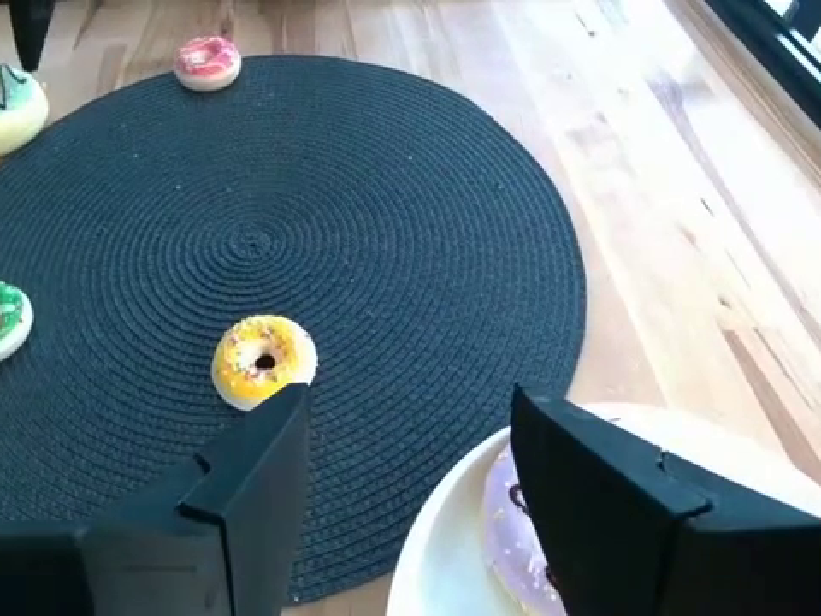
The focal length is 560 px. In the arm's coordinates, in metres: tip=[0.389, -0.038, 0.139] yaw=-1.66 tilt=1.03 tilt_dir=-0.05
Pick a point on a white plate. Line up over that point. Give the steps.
White plate: pixel (443, 580)
Spot straight below the gripper: (403, 567)
Error right in the picture: about 0.015 m
Error up in the picture: about -0.003 m
Picture right, in the arm's axes = (cos(yaw), sin(yaw)) = (cos(-1.66), sin(-1.66)) = (-0.089, -0.996)
Picture up, in the arm's axes = (-sin(yaw), cos(yaw)) = (0.996, -0.089)
Move = error right * picture right + error up * picture up = 0.015 * (-0.089, -0.996) + (-0.003) * (0.996, -0.089) = (-0.004, -0.015) m
New position = tip + move = (0.389, -0.038) + (-0.004, -0.015) = (0.385, -0.053) m
Distance to move = sqrt((-0.004)^2 + (-0.015)^2) = 0.016 m
Lined up before moving (within 0.02 m)? 0.016 < 0.02, so yes
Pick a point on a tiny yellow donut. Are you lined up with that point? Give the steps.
Tiny yellow donut: pixel (264, 356)
Spot straight below the gripper: (403, 567)
Error right in the picture: about -0.063 m
Error up in the picture: about 0.093 m
Picture right, in the arm's axes = (cos(yaw), sin(yaw)) = (cos(-1.66), sin(-1.66)) = (-0.089, -0.996)
Picture up, in the arm's axes = (-sin(yaw), cos(yaw)) = (0.996, -0.089)
Move = error right * picture right + error up * picture up = -0.063 * (-0.089, -0.996) + 0.093 * (0.996, -0.089) = (0.098, 0.054) m
New position = tip + move = (0.389, -0.038) + (0.098, 0.054) = (0.487, 0.016) m
Distance to move = sqrt(0.098^2 + 0.054^2) = 0.112 m
Lined up (within 0.02 m)? 0.112 >= 0.02, so no
